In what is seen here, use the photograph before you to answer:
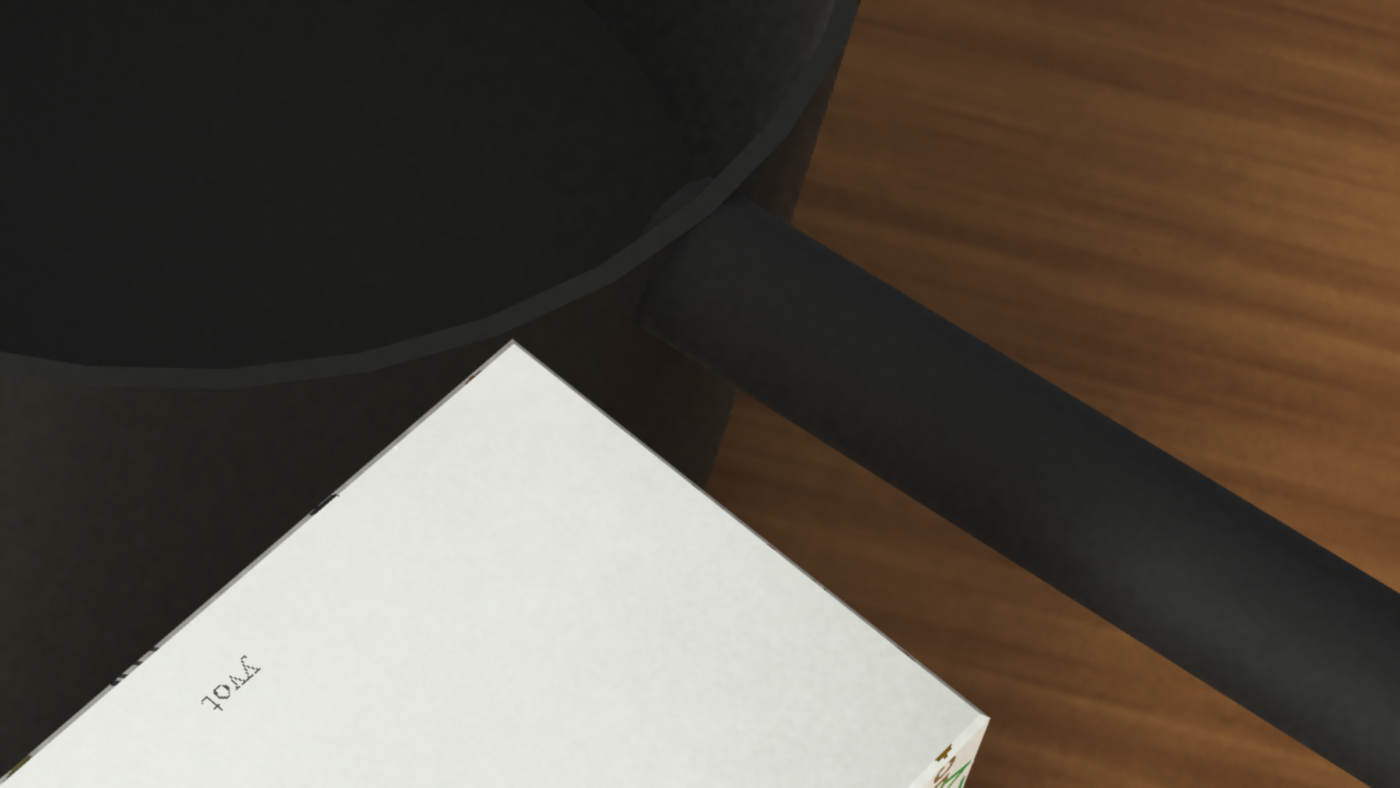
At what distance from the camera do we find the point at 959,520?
0.529 meters

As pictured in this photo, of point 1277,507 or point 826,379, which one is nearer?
point 826,379

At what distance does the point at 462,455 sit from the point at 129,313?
0.851 feet

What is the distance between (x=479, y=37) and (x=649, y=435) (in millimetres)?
132

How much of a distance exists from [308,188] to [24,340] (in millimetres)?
54

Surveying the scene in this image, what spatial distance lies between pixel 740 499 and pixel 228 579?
0.402 ft

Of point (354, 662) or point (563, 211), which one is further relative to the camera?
point (563, 211)

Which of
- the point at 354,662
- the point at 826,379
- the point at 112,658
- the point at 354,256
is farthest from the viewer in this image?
the point at 354,256

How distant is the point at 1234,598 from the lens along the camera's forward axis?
0.506 metres

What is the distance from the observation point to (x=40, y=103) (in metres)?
0.679

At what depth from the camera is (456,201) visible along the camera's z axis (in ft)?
2.232

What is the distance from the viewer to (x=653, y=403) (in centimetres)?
58.1

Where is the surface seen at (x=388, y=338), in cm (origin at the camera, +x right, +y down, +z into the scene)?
(-4.9, -0.9, 66.3)

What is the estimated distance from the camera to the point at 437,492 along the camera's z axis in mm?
406

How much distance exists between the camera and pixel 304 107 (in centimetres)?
68.7

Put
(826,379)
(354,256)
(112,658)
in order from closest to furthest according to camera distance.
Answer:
1. (826,379)
2. (112,658)
3. (354,256)

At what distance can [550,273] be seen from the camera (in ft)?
2.214

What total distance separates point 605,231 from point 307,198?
0.048 metres

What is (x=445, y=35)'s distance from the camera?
0.699 meters

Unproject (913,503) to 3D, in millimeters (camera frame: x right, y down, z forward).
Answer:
(33, 17, 665)

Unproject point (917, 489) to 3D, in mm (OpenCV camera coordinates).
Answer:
(27, 12, 531)

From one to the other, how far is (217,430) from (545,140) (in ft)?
0.566

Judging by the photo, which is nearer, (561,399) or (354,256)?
(561,399)
